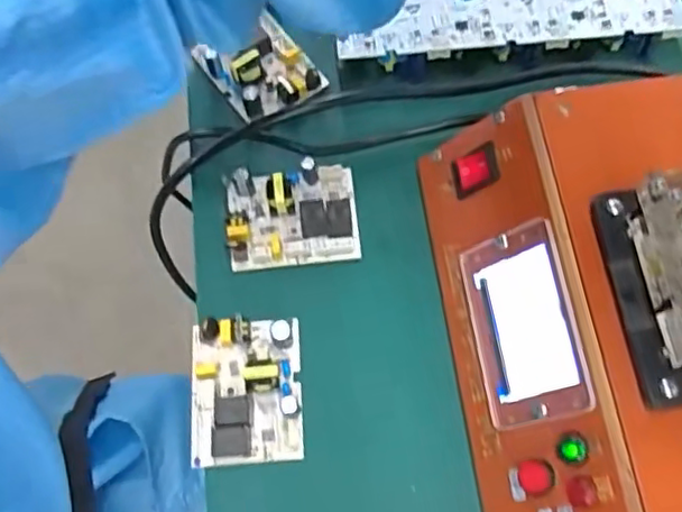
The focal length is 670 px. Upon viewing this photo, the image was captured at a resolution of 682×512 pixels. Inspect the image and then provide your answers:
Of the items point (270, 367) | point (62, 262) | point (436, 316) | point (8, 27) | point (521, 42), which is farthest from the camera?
point (62, 262)

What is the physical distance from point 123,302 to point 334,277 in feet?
2.757

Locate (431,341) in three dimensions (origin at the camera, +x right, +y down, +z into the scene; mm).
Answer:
(69, 65, 507)

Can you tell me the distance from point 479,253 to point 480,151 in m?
0.060

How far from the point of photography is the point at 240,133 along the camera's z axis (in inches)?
16.80

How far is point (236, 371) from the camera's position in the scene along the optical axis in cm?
39.7

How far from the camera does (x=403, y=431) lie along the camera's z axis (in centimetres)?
52.3

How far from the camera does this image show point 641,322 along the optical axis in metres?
0.314

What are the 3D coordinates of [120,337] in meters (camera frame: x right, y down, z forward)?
(-0.402, 0.149, 1.250)

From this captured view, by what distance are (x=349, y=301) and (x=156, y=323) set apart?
2.732 feet

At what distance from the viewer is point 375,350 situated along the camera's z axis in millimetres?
518

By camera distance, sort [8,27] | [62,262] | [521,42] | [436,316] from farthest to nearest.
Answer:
1. [62,262]
2. [436,316]
3. [521,42]
4. [8,27]

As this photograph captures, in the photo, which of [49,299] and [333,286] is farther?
[49,299]

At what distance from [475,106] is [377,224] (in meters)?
0.104

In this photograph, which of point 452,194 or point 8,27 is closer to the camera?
point 8,27

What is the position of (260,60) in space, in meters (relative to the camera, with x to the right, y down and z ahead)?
(-0.054, -0.133, 0.460)

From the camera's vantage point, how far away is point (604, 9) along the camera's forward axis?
0.451 m

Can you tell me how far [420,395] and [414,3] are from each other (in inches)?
11.39

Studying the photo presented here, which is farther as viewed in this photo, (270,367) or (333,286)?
(333,286)

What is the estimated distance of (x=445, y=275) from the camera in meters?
0.399

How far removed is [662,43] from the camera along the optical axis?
0.448 m

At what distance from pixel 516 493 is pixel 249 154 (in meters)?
0.258

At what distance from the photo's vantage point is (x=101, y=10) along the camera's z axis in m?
0.273
